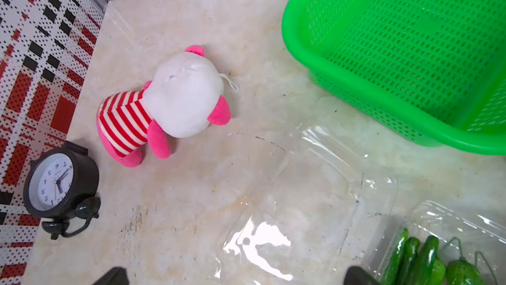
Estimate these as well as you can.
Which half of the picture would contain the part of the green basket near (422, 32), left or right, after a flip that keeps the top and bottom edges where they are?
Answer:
Left
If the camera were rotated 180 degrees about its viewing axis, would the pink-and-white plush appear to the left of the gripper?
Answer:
No
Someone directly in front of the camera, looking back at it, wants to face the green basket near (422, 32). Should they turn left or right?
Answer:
Left
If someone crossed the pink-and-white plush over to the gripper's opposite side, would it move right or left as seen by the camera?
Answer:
Right
